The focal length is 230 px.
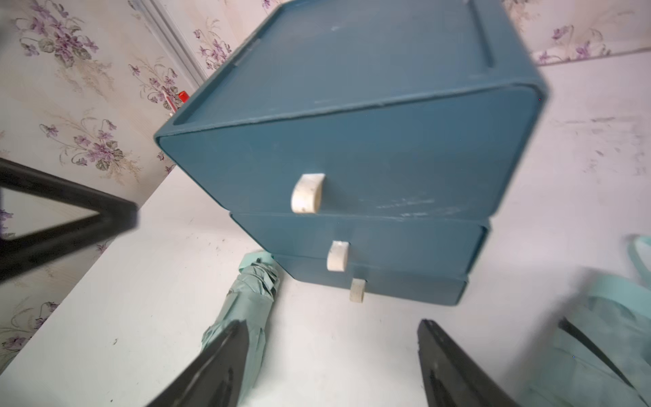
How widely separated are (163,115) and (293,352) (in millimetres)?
675

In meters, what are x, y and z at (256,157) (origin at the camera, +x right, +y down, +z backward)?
(-0.040, -0.024, -0.130)

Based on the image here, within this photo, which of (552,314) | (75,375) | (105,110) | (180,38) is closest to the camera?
(552,314)

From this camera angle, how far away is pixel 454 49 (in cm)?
9.9

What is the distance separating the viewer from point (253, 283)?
26.4cm

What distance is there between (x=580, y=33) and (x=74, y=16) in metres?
0.982

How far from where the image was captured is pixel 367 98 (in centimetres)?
9.4

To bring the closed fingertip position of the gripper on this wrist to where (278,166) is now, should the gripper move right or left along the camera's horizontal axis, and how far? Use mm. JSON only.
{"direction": "left", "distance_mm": 28}

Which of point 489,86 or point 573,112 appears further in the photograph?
point 573,112

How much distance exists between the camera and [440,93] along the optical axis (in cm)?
8.2

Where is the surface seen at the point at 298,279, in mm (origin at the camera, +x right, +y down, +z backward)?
(-36, 89, -285)

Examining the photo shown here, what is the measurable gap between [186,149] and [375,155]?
0.113m

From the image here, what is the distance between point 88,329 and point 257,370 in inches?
12.95

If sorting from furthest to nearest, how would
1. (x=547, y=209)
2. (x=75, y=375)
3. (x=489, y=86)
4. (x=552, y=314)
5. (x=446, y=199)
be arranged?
(x=75, y=375) → (x=547, y=209) → (x=552, y=314) → (x=446, y=199) → (x=489, y=86)

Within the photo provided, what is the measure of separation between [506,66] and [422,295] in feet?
0.643

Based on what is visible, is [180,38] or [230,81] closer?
[230,81]

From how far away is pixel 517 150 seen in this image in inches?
3.54

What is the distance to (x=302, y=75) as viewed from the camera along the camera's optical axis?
12.8cm

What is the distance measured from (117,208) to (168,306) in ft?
0.867

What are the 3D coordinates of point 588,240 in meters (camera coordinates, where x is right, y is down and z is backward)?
(0.263, 0.036, -0.229)

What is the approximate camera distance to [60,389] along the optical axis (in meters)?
0.313

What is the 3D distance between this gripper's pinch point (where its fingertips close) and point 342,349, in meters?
0.171

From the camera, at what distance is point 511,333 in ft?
0.675

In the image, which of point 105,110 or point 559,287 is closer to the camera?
point 559,287

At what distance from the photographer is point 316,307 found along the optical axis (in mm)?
270

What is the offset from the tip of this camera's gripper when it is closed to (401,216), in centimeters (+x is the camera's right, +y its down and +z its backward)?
(4.4, -4.3, -4.2)

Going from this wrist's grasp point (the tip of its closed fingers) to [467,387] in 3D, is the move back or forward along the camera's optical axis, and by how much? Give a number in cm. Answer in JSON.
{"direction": "back", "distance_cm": 3.2}
